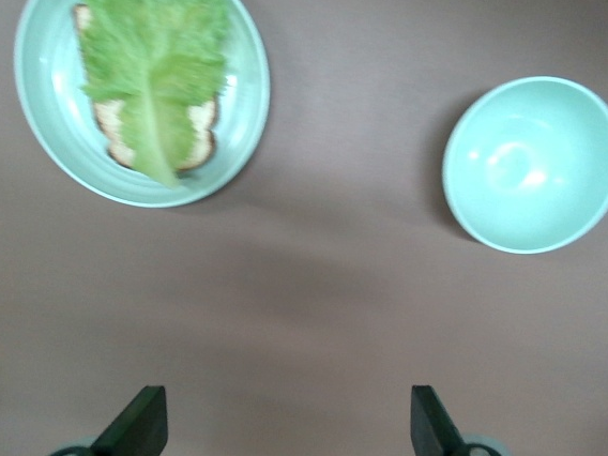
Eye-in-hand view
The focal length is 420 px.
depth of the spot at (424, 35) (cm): 34.4
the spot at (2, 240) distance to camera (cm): 39.4
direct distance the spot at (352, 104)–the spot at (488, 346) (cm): 26.8
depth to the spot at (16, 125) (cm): 37.1
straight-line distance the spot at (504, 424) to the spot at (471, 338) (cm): 10.8
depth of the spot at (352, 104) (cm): 35.7
